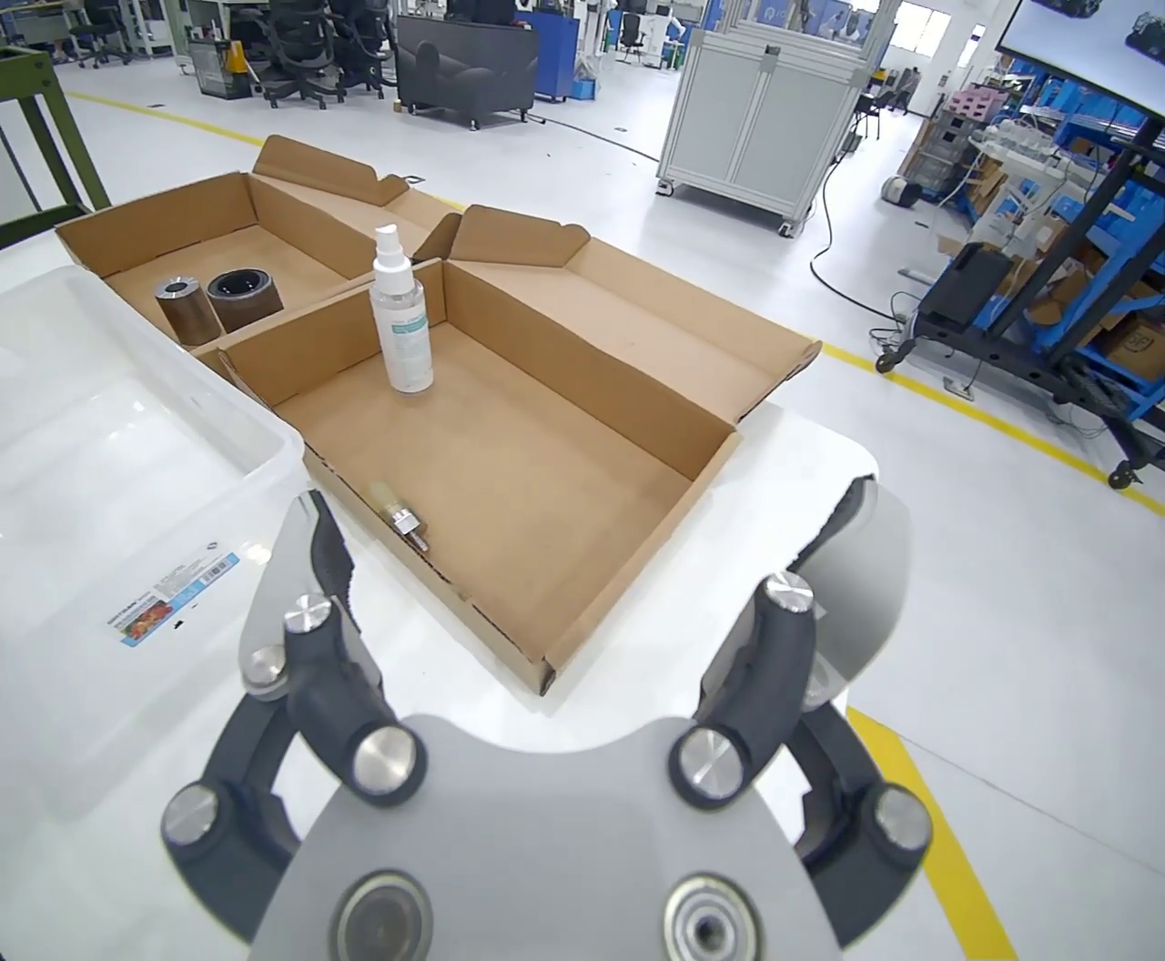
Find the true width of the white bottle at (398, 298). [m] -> roughly 0.039 m
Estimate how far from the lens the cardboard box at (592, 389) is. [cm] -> Close to 38.6 cm.
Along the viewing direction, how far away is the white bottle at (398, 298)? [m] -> Depth: 0.322 m.
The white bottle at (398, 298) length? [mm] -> Roughly 135 mm at its longest.
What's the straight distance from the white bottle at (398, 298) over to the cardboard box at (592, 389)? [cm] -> About 17.1 cm.
